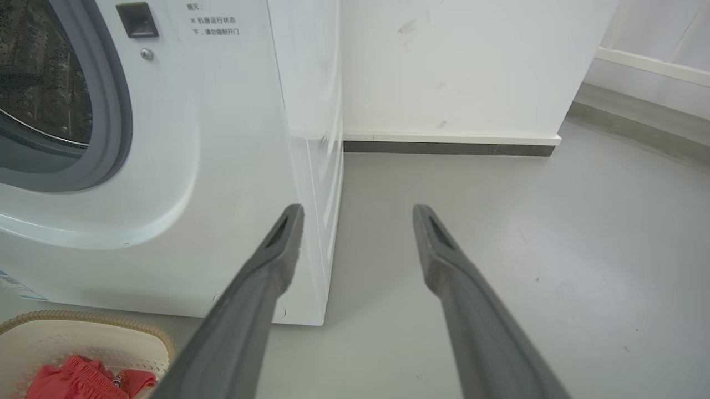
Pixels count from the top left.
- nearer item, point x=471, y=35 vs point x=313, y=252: Point x=313, y=252
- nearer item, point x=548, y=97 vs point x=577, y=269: Point x=577, y=269
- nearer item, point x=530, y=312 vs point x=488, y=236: Point x=530, y=312
